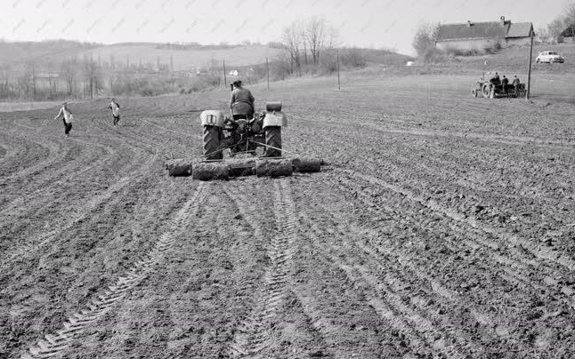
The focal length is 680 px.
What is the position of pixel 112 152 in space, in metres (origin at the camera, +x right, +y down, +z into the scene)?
(-4.66, -0.72, 18.12)

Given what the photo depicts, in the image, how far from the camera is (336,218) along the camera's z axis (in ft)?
28.2

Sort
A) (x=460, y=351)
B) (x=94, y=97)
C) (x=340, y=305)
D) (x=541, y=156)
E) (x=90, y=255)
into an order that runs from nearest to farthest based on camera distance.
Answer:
(x=460, y=351), (x=340, y=305), (x=90, y=255), (x=541, y=156), (x=94, y=97)

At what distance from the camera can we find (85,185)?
40.0 feet

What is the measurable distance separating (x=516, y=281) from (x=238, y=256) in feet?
8.87

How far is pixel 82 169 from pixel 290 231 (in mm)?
8054

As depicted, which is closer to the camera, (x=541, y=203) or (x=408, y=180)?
(x=541, y=203)

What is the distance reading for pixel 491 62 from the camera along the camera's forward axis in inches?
2218

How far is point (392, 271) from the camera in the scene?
6.22m

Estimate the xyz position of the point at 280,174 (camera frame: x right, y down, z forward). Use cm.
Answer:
(-12, -9, 1186)

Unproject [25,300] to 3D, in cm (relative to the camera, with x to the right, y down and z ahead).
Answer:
(-222, 103, 576)

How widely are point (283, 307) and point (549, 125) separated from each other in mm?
16519

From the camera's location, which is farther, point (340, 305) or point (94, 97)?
point (94, 97)

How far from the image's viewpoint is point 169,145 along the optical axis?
1951 cm

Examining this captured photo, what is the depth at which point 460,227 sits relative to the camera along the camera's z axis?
7825 mm

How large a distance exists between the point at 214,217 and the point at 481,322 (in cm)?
471

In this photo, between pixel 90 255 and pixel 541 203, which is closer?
pixel 90 255

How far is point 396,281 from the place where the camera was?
5.91 metres

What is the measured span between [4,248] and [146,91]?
71.0 meters

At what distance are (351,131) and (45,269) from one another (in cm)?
1552

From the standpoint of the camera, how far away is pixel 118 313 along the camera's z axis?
5357mm

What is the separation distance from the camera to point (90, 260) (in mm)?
6936

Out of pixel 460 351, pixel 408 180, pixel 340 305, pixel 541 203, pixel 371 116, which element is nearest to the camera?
pixel 460 351
